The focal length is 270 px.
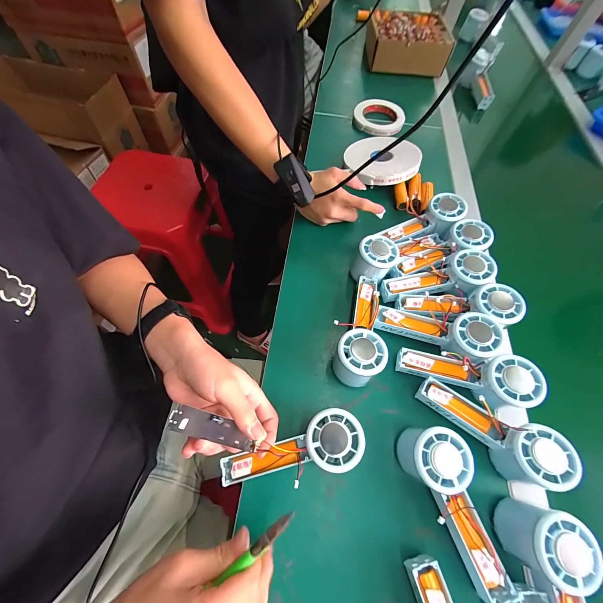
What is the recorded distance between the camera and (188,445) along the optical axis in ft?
0.80

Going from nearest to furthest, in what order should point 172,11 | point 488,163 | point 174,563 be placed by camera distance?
1. point 174,563
2. point 172,11
3. point 488,163

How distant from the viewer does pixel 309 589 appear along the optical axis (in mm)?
267

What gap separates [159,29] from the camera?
1.033ft

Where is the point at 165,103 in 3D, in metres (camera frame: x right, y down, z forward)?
(-0.539, -0.785, 1.089)

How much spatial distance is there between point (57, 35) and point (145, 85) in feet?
0.83

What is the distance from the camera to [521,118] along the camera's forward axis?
1004mm

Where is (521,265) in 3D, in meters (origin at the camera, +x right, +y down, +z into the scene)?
(0.970, -0.158, 1.211)

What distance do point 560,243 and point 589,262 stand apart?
114 millimetres

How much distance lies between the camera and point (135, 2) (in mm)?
837

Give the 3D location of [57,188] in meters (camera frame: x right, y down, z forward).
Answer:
(-0.239, -0.110, 0.269)

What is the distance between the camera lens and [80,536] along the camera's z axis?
11.33 inches

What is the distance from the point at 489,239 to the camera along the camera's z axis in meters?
0.40

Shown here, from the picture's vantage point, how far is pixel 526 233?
116.0 centimetres

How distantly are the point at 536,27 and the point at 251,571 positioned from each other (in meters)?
1.61

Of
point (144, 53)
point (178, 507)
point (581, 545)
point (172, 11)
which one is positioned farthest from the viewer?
point (144, 53)

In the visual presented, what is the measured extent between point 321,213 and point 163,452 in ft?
1.33

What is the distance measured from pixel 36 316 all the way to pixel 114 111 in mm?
1021

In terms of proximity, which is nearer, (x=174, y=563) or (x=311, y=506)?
(x=174, y=563)

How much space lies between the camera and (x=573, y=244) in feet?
3.39

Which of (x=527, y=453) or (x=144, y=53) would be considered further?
(x=144, y=53)

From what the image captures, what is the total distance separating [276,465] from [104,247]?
32.3 centimetres

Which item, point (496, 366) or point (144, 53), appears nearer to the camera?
point (496, 366)
